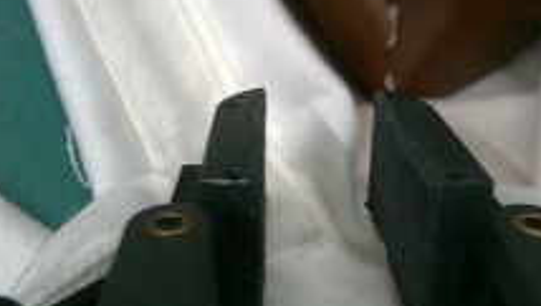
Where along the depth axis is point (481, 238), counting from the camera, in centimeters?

7 centimetres

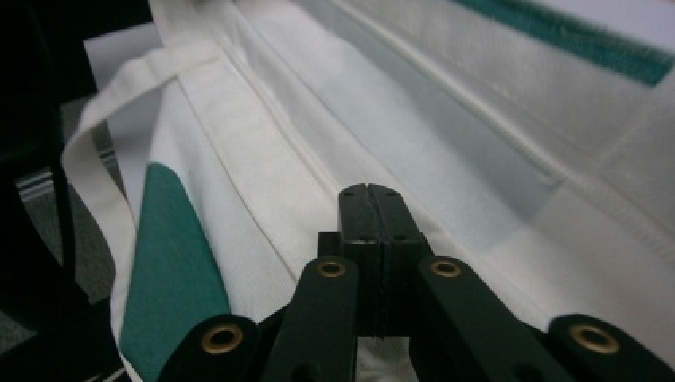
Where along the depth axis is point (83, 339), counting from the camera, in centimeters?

34 centimetres

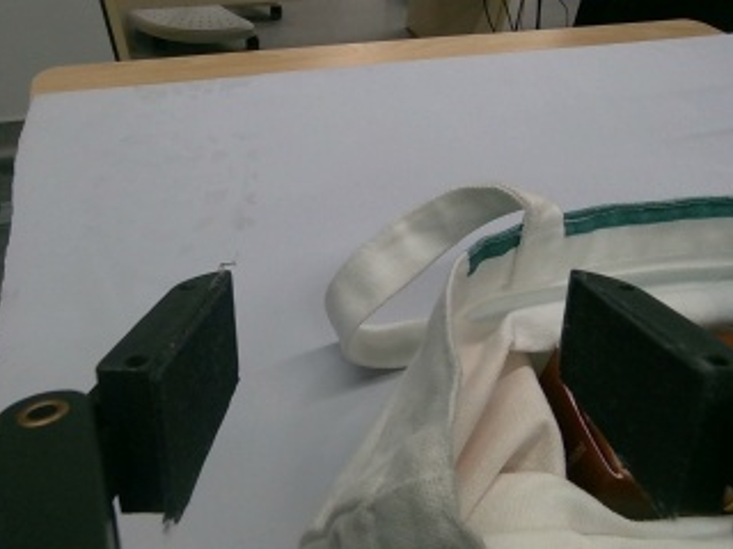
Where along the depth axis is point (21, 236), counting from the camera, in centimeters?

26 centimetres

